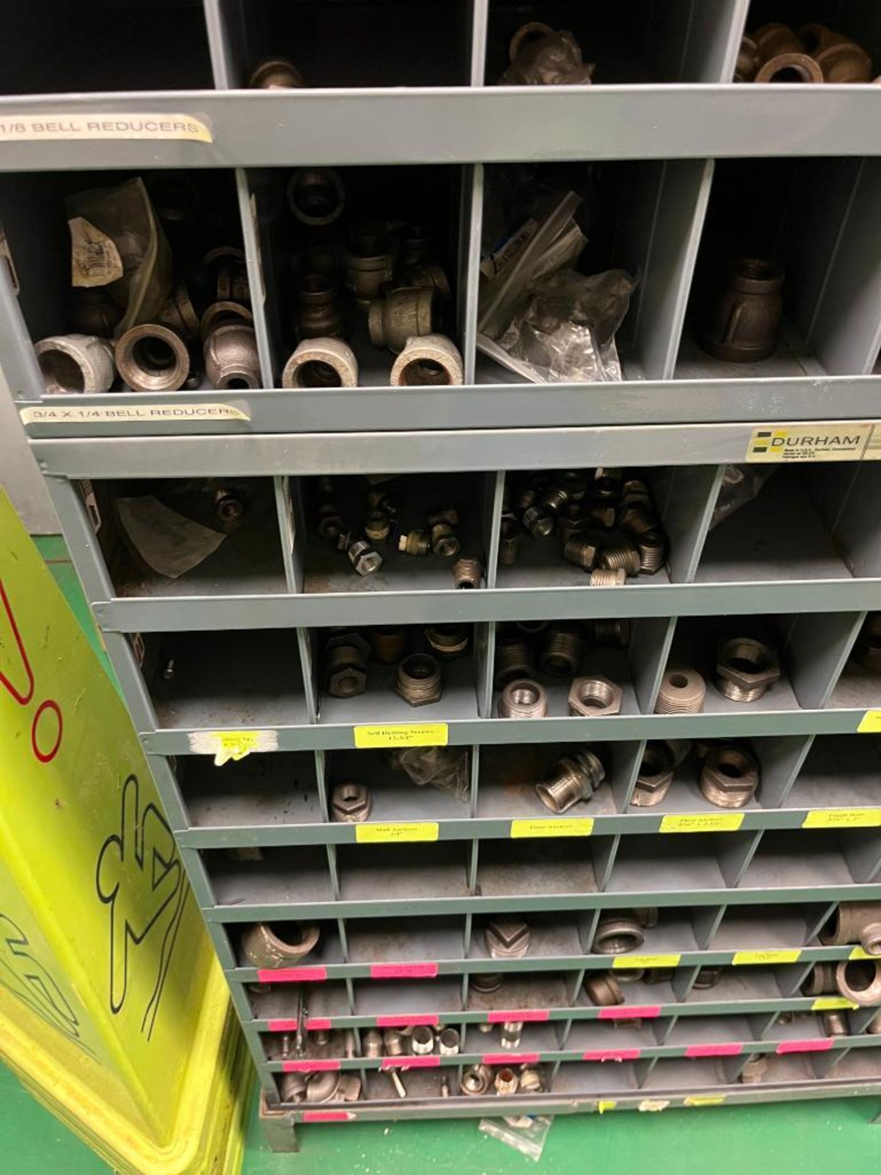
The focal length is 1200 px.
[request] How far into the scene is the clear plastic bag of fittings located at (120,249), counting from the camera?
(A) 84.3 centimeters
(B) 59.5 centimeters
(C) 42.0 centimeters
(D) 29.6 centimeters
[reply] (B)
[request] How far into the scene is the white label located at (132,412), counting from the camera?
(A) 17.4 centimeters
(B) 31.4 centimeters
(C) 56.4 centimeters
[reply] (C)
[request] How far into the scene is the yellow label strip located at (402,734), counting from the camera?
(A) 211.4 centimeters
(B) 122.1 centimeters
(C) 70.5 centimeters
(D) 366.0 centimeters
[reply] (C)
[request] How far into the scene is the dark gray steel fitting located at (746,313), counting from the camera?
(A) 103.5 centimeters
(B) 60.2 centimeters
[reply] (B)
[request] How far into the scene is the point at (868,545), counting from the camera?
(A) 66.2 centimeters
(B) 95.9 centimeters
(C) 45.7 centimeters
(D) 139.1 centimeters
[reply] (A)
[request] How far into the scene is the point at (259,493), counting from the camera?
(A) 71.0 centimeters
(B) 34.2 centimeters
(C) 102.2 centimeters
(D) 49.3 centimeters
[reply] (A)
